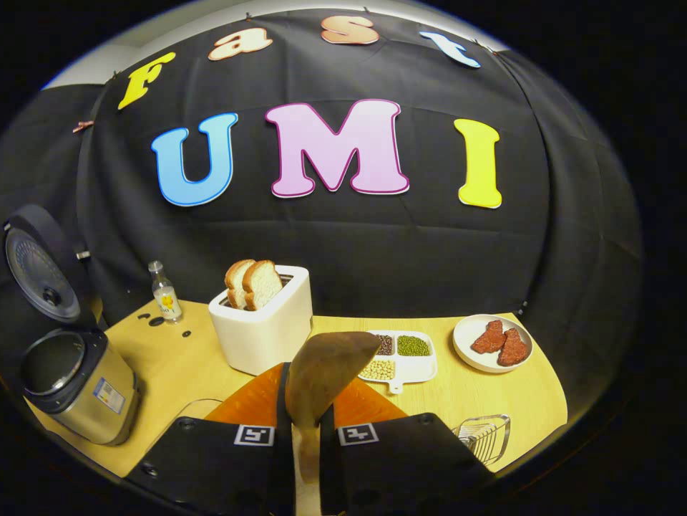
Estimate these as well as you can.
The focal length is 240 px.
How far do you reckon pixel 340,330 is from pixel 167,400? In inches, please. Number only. 16.0
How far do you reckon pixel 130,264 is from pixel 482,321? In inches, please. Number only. 45.4
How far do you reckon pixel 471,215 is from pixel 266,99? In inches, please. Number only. 26.6
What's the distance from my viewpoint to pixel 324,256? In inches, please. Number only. 23.7
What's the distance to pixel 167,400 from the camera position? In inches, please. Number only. 9.1
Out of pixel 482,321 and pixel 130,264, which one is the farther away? pixel 130,264
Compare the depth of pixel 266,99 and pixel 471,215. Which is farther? pixel 471,215
